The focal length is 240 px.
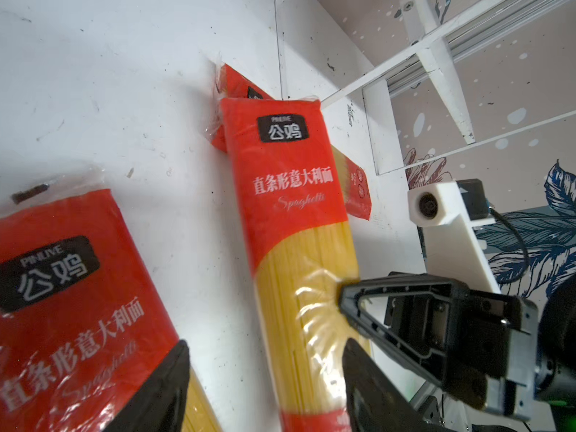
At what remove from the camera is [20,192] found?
0.395 ft

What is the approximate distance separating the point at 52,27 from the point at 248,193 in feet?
0.548

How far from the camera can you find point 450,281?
0.582 ft

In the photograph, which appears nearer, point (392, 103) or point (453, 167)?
point (453, 167)

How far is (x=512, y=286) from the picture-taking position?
0.599 metres

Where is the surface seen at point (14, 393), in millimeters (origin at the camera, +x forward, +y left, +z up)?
(92, 114, -69)

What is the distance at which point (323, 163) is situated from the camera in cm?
19.3

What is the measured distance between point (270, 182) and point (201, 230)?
0.074 meters

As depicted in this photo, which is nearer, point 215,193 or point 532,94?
point 215,193

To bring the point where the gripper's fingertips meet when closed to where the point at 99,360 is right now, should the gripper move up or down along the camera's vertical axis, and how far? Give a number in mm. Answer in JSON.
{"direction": "down", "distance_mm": 18}

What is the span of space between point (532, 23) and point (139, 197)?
0.898 meters

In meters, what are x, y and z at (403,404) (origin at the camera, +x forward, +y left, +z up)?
(0.068, -0.029, -0.046)

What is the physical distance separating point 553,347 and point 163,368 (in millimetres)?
260

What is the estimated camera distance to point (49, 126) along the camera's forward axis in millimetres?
135

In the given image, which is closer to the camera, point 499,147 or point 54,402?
point 54,402

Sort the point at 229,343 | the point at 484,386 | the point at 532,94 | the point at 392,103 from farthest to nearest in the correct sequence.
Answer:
the point at 392,103, the point at 532,94, the point at 229,343, the point at 484,386

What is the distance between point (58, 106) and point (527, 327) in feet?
1.028

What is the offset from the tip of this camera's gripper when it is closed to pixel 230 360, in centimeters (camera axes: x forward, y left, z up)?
(10.3, 3.8, -6.2)

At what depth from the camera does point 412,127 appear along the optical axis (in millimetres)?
765

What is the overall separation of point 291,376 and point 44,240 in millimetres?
158

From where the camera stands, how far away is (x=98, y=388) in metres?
0.112

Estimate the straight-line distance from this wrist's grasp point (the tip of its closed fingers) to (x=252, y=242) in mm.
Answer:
85

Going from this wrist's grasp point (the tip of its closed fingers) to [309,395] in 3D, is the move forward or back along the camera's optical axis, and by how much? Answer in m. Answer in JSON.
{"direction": "forward", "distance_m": 0.066}

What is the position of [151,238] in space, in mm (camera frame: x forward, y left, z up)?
(169, 101, -15)

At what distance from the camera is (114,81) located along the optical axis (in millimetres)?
169

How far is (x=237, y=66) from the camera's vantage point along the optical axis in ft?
0.902

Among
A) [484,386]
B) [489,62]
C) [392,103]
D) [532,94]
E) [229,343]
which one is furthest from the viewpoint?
[392,103]
